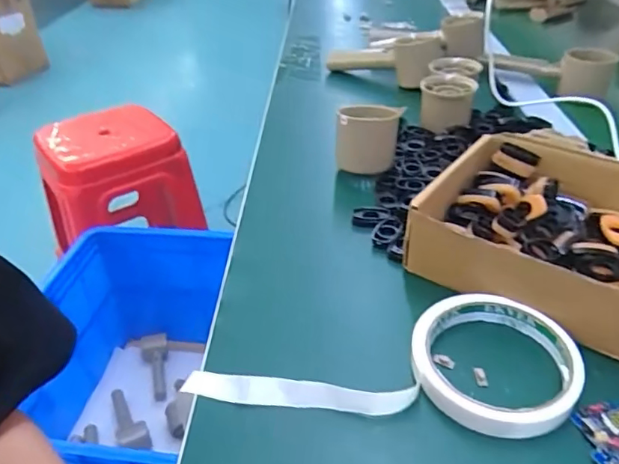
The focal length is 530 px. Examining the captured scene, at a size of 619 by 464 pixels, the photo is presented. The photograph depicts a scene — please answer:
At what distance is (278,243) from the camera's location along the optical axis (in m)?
0.44

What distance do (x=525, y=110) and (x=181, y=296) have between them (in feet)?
2.69

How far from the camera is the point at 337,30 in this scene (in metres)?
0.94

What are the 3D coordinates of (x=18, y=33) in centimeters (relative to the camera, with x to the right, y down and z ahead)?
(-126.0, -86.0, 226.8)

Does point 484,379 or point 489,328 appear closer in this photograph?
point 484,379

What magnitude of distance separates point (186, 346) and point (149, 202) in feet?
1.24

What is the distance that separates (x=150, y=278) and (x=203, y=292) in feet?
0.38

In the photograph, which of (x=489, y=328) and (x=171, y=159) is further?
(x=171, y=159)

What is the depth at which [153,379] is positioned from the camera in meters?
1.10

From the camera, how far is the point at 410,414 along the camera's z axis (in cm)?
29.1

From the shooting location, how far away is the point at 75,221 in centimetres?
114.1

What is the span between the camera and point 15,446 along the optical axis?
30.3 centimetres

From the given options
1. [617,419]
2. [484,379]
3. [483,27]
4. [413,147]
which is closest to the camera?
[617,419]

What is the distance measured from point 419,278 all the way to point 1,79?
259.8 cm

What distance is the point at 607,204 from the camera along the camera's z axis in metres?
0.40

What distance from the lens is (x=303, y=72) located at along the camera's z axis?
736 millimetres

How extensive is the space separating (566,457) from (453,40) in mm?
566

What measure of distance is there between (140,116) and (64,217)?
27.7 centimetres

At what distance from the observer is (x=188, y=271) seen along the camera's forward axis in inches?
43.12

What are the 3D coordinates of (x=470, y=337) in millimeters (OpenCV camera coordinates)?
(103, 68, 336)

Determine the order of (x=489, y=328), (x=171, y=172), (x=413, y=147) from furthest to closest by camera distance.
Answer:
(x=171, y=172), (x=413, y=147), (x=489, y=328)

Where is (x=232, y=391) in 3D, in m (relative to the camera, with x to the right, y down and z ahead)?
(-0.044, 0.091, 0.301)

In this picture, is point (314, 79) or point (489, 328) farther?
point (314, 79)
